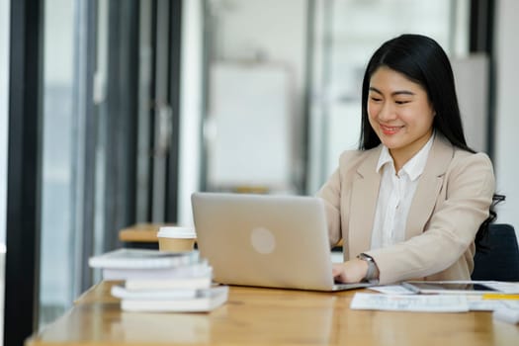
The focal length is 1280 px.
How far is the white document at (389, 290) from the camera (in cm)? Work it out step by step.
Edge pixels: (367, 288), (415, 292)
Physical size: about 10.9 cm
Apparent size = sqrt((415 - 367)^2 + (292 - 288)^2) = 48 px
Depth = focal length * physical size / apparent size = 1280 * 10.9 / 48 = 290.7 cm
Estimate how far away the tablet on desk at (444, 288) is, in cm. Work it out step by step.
Edge pixels: (405, 287), (491, 287)
Physical size: about 19.5 cm
Apparent size = 491 - 405 = 86 px
Depth = focal length * physical size / apparent size = 1280 * 19.5 / 86 = 290.2 cm
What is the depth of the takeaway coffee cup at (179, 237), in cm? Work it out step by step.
Edge pixels: (157, 236), (196, 236)
Physical size: about 9.5 cm
Apparent size = 196 - 157 = 39 px
Depth = focal length * physical size / apparent size = 1280 * 9.5 / 39 = 311.8 cm
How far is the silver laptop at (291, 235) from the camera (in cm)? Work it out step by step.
Edge pixels: (213, 276), (369, 285)
Physical size: about 34.5 cm
Apparent size = sqrt((369 - 213)^2 + (285 - 276)^2) = 156 px
Depth = focal length * physical size / apparent size = 1280 * 34.5 / 156 = 283.1 cm
